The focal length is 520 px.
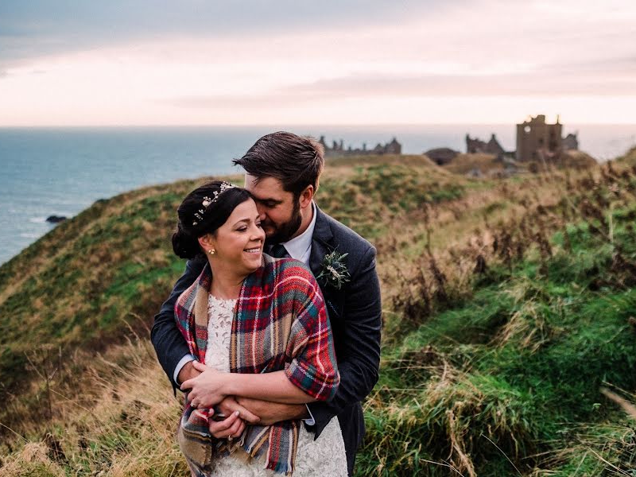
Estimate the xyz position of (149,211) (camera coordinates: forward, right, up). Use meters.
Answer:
(25.46, -8.32, 1.36)

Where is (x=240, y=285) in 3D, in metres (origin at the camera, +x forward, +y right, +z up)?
(2.58, -0.39, -0.23)

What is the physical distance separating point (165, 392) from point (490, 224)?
6.59m

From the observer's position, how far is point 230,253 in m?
2.45

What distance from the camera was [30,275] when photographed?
931 inches

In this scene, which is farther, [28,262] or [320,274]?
[28,262]

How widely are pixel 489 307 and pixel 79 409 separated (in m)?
5.00

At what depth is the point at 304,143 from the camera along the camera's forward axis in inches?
107

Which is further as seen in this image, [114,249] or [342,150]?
[342,150]

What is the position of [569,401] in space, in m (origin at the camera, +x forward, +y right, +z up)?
(3.99, 1.92, -1.24)

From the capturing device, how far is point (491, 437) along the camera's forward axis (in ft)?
12.2

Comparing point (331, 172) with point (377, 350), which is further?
point (331, 172)

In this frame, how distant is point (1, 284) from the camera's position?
82.3 ft

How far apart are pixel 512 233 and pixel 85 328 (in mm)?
13809

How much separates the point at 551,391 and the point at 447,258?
3497 mm

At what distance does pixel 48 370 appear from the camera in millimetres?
10888

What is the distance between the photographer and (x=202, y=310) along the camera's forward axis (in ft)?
8.44

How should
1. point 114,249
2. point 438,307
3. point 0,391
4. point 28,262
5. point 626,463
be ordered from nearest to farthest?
1. point 626,463
2. point 438,307
3. point 0,391
4. point 114,249
5. point 28,262

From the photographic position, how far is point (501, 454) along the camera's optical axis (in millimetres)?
3730

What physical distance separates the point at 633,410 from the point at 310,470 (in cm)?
145

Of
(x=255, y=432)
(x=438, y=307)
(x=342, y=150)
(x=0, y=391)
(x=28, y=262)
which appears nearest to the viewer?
(x=255, y=432)

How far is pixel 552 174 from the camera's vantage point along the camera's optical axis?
1176 cm

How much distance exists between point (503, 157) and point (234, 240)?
49.6 metres
